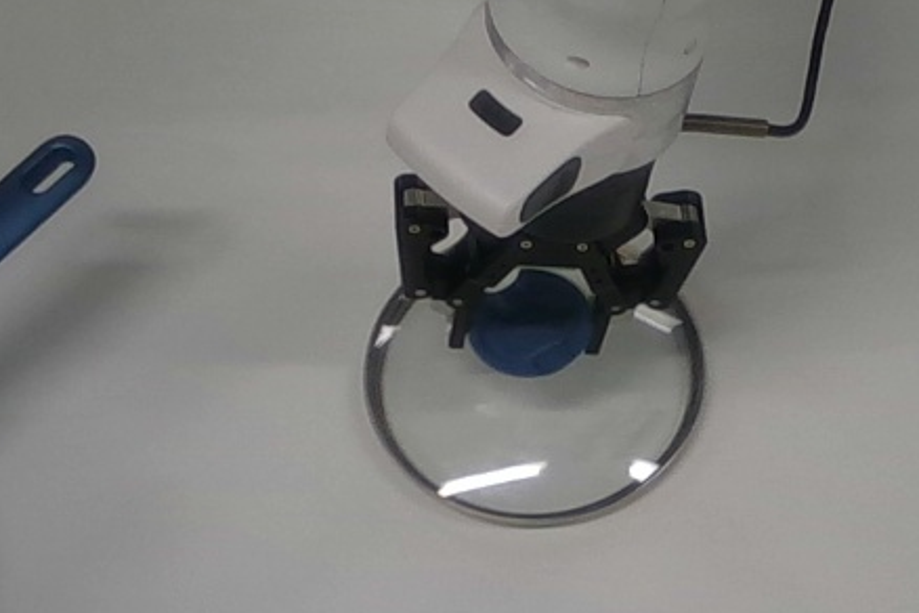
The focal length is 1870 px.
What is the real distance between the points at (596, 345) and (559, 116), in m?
0.215
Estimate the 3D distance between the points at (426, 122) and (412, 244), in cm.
12.5
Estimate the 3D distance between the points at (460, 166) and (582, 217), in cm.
8.8
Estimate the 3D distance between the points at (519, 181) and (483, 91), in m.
0.039
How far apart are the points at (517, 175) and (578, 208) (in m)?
0.074
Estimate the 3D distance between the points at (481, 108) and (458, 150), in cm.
2.0
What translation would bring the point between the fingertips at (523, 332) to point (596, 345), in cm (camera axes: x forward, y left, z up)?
-0.6, -3.6, -0.7
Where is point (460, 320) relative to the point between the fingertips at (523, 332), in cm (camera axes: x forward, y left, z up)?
-3.5, 2.7, 0.2
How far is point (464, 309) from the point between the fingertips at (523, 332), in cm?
4.9
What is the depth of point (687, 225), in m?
0.841
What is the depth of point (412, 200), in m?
0.817
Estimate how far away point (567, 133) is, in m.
0.709
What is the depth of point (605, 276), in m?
0.855
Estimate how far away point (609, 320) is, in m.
0.902
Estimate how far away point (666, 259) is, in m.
0.855
